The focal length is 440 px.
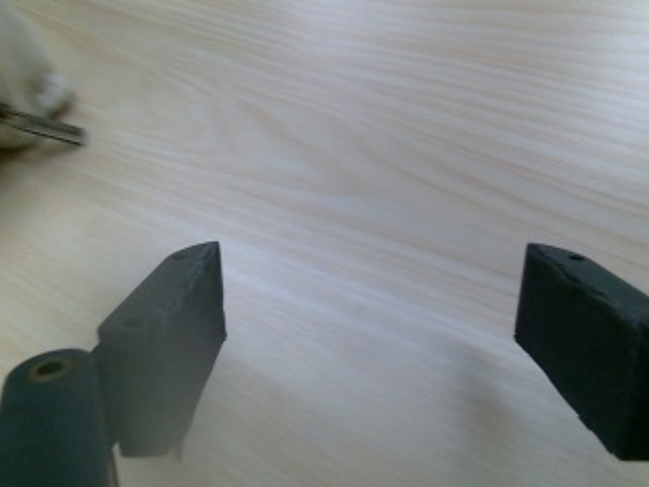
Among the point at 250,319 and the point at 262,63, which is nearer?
the point at 250,319

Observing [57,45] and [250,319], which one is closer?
[250,319]

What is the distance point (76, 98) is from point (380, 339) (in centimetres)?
18.3

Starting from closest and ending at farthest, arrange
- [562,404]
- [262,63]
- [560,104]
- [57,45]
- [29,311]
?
1. [562,404]
2. [29,311]
3. [560,104]
4. [262,63]
5. [57,45]

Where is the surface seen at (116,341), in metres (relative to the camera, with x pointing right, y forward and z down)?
(-0.031, 0.066, 0.015)

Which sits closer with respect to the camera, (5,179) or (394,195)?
(394,195)

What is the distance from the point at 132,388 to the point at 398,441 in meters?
0.085

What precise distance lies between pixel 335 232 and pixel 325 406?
6.1 cm

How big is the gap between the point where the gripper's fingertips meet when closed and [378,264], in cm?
4.2

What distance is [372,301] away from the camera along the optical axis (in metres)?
0.147

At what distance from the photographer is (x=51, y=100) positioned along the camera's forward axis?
0.645 feet

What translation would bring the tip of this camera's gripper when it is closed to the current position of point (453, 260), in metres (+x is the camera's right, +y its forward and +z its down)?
(0.034, 0.039, 0.000)

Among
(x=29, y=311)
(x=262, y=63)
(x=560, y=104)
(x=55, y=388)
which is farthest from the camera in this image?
(x=262, y=63)

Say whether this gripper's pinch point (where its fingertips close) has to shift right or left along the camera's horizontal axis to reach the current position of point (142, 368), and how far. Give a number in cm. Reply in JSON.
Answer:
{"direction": "left", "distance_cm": 3.8}

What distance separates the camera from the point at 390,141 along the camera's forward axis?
18.0 cm

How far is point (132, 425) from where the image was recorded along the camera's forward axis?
6.9cm

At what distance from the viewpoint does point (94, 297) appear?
157mm

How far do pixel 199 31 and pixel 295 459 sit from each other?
0.677ft

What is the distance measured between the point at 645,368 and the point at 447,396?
0.071 metres

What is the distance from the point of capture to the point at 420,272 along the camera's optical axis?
151 mm

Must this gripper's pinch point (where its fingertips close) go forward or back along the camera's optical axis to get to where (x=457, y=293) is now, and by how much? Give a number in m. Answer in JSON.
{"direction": "forward", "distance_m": 0.034}

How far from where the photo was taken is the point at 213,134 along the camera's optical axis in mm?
191

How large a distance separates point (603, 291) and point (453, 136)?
0.114 meters

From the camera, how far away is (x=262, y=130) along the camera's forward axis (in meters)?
0.189

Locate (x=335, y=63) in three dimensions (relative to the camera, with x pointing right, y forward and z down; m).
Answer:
(0.005, 0.206, -0.084)

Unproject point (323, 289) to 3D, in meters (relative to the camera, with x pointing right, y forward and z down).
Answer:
(0.000, 0.151, 0.016)

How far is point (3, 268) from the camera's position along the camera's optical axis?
0.167 metres
